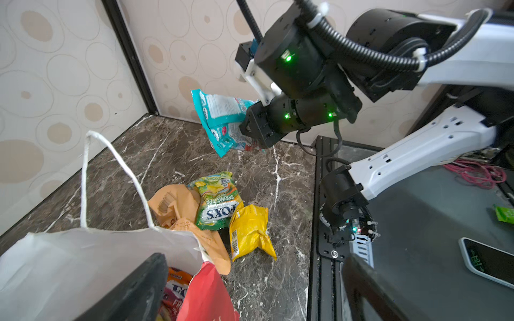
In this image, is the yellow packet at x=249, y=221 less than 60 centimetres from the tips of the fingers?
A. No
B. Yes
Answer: B.
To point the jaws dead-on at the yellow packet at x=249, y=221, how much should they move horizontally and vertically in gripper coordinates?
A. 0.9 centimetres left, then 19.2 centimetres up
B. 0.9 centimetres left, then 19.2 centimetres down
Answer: B.
